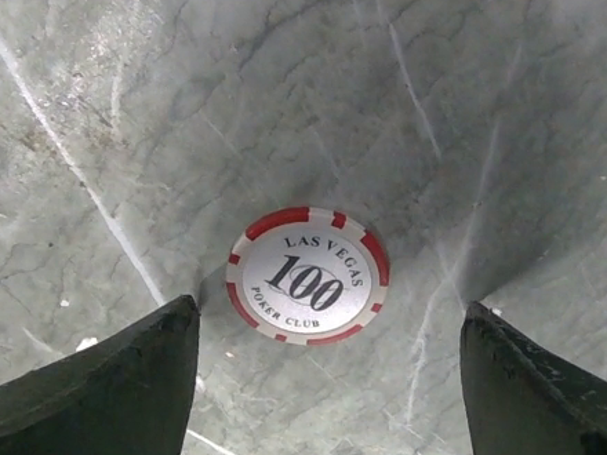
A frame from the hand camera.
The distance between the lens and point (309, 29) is 120 mm.
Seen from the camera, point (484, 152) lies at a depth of 131 mm.
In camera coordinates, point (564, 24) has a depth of 117 mm.
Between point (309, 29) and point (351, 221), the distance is 45 mm.
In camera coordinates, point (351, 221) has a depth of 141 mm.
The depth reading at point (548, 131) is 128 mm.
